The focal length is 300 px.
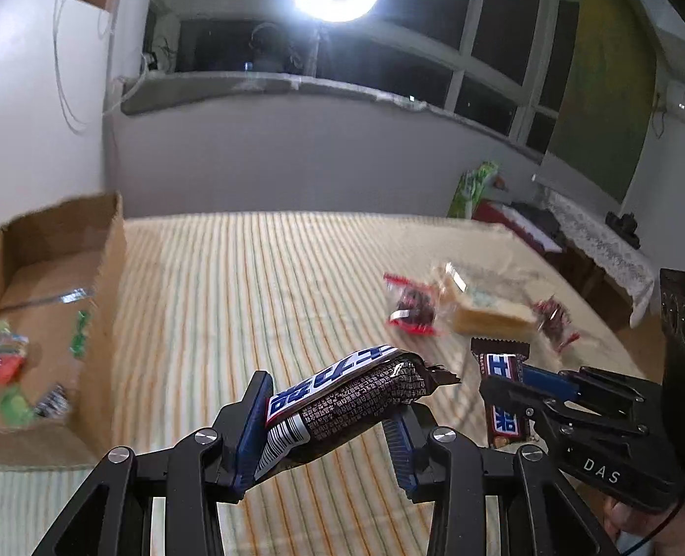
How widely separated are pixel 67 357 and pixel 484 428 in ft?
1.00

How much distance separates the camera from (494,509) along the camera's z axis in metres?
0.13

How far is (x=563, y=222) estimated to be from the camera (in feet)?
3.38

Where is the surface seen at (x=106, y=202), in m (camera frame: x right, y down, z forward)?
(-0.231, -0.081, 0.228)

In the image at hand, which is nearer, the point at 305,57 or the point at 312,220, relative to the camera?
the point at 312,220

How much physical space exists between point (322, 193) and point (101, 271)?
728 mm

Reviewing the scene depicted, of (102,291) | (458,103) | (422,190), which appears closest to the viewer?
(102,291)

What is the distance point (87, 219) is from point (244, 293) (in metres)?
0.19

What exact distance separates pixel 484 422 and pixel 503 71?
216.3 centimetres

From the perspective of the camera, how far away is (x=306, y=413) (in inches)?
3.38

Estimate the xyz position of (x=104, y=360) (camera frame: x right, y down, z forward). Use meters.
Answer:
(-0.142, 0.047, 0.136)

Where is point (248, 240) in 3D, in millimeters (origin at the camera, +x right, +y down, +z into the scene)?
(-99, -41, 310)

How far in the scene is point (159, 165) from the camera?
0.60 meters

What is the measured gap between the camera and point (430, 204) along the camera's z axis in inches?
39.01

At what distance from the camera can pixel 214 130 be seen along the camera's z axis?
61.3 centimetres

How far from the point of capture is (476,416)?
0.618ft

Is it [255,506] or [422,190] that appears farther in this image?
[422,190]

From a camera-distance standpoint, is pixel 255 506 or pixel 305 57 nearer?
pixel 255 506

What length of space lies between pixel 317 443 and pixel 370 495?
3.37 inches

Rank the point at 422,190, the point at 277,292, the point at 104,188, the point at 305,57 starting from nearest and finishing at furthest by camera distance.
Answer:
the point at 277,292, the point at 104,188, the point at 422,190, the point at 305,57

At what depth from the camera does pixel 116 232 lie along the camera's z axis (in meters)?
0.19

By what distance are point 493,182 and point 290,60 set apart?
3.354 feet

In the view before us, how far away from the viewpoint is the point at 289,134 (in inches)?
27.15
